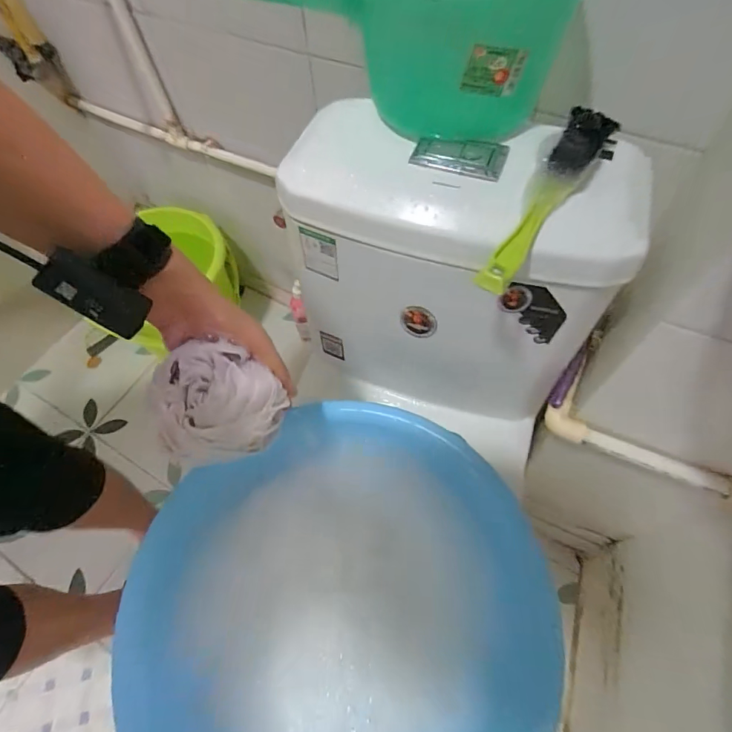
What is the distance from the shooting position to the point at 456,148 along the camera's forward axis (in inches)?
15.25

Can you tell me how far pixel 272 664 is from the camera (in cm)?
40.7

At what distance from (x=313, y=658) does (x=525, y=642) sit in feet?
0.662

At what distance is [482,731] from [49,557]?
990mm

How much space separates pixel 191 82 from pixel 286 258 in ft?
1.275

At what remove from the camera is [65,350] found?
1.204 meters

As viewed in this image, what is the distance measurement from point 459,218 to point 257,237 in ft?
2.469

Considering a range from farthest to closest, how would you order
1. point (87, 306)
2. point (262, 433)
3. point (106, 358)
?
point (106, 358), point (262, 433), point (87, 306)

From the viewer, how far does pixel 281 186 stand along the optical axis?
0.418 m

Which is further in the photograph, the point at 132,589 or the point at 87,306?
the point at 132,589

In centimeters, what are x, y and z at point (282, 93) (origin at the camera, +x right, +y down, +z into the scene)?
(-13.5, -44.1, 68.4)

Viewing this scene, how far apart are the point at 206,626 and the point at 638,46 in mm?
839

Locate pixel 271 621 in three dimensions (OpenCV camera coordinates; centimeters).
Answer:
(-9.5, 25.7, 42.6)

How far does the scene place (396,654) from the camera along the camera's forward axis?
41.0 cm

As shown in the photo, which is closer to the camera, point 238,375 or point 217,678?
point 238,375

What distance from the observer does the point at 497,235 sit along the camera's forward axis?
0.363 meters

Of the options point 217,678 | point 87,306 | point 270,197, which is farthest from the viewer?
point 270,197

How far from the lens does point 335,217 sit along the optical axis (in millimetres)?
410

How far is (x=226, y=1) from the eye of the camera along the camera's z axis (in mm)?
600

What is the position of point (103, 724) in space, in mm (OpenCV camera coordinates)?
(-505, 691, 813)

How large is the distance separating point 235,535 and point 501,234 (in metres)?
0.398

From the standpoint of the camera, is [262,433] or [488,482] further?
[488,482]

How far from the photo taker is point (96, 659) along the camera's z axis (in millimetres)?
849
